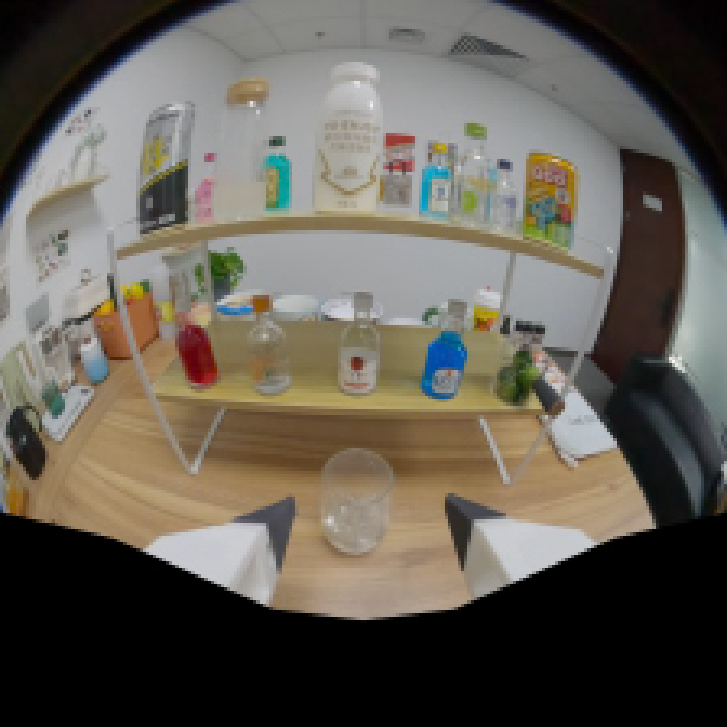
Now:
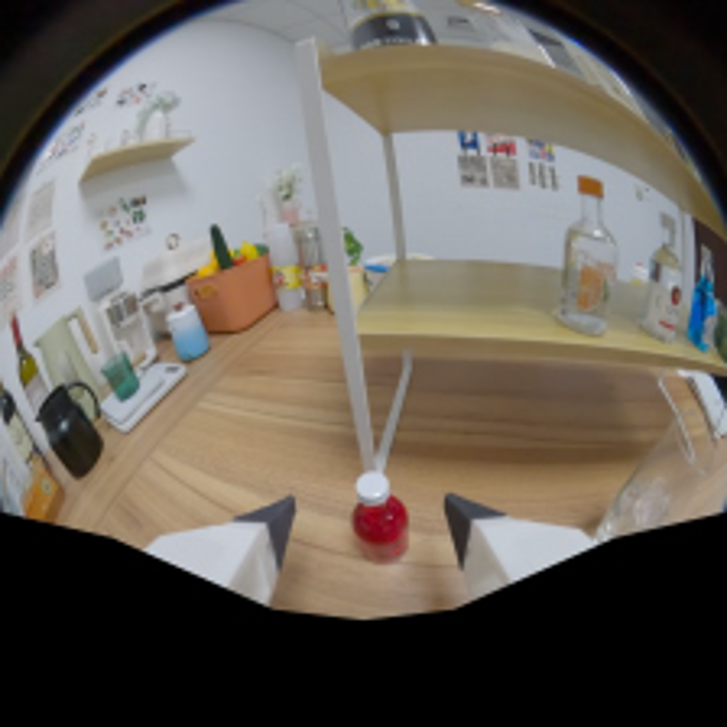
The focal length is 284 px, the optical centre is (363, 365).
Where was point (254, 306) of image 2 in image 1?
[140, 337]
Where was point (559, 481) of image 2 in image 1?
[315, 482]
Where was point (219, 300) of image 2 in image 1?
[114, 333]
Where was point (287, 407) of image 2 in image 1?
[153, 423]
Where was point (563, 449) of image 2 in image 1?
[327, 459]
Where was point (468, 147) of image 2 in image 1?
hidden
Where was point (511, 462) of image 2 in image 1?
[281, 465]
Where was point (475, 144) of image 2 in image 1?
hidden
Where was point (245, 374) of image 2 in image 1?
[130, 397]
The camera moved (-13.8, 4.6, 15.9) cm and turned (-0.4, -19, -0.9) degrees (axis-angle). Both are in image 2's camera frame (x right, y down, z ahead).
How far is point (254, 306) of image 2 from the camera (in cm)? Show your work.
Same point in image 1: (140, 337)
Lens distortion: too large to triangulate
Depth by eye: about 62.1 cm
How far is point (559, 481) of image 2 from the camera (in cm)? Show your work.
Same point in image 1: (315, 482)
Lens distortion: too large to triangulate
Depth by eye: about 21.0 cm
